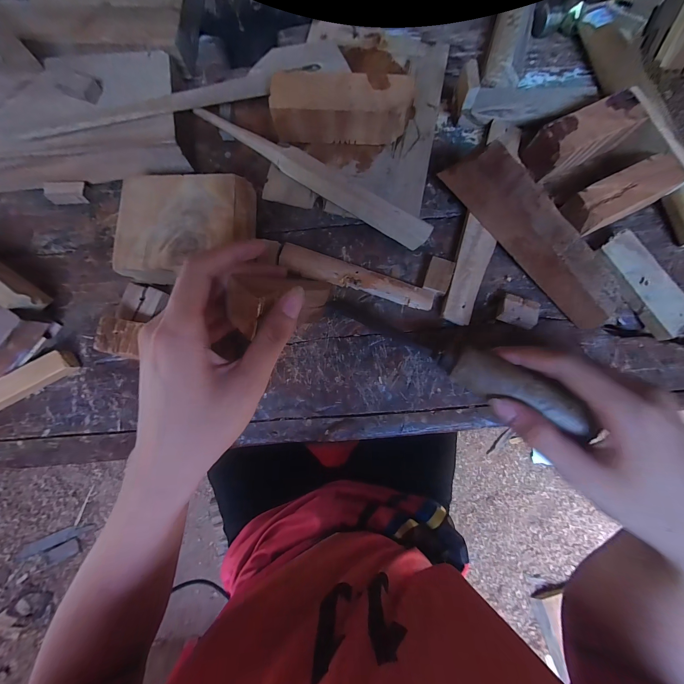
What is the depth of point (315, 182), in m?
0.261
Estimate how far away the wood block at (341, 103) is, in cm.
27.0
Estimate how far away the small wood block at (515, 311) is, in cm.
26.8
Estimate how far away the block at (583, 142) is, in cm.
28.2
